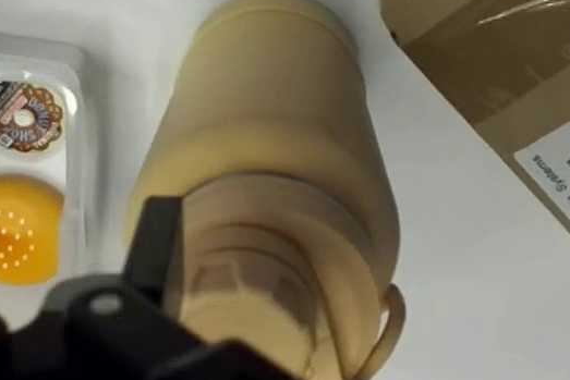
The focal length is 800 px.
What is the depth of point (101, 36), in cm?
44.4
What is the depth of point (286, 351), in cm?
19.2
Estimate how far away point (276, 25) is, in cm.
36.9
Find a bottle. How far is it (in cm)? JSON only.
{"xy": [265, 146], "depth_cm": 23.8}
